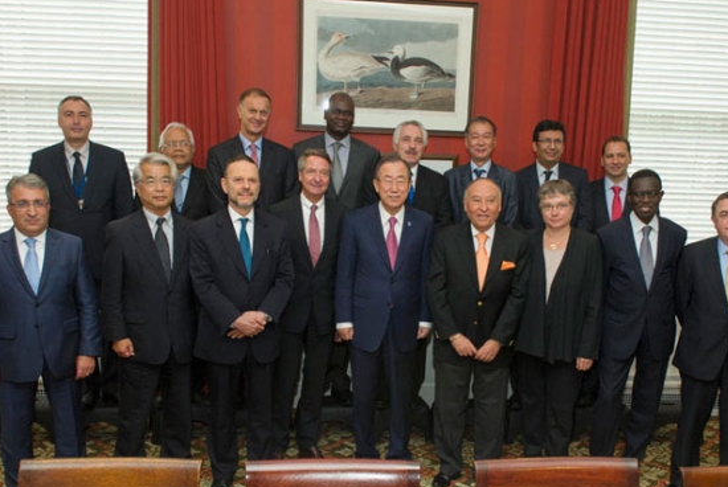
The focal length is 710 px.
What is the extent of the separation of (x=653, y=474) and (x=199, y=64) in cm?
382

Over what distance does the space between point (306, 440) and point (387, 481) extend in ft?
6.89

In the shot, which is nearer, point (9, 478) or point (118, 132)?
point (9, 478)

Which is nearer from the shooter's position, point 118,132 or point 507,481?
point 507,481

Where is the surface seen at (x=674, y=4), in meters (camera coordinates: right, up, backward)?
(2.33, 1.79, -5.29)

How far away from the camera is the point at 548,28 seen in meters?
5.24

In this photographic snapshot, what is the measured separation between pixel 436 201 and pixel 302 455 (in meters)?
1.63

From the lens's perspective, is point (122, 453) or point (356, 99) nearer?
point (122, 453)

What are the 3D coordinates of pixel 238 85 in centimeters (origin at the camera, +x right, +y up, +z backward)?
(-88, 111, -502)

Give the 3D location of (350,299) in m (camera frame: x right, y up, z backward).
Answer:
(-0.07, -0.29, -3.63)

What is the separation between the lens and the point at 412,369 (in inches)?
147

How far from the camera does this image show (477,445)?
3.69 m

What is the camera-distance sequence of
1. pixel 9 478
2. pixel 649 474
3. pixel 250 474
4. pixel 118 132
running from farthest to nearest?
1. pixel 118 132
2. pixel 649 474
3. pixel 9 478
4. pixel 250 474

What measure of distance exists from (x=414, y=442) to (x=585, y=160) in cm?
237

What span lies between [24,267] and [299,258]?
1279 millimetres

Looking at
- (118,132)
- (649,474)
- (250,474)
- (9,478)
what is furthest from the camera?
(118,132)

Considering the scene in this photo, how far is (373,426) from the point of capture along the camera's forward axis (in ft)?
12.4

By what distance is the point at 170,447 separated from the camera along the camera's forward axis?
3.62 m

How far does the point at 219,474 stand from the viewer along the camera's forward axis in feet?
11.6

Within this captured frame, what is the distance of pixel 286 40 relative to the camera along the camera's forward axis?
5.01 meters

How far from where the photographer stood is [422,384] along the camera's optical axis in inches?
175

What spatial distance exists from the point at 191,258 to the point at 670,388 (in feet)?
12.4

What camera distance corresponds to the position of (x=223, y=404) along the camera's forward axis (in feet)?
11.5
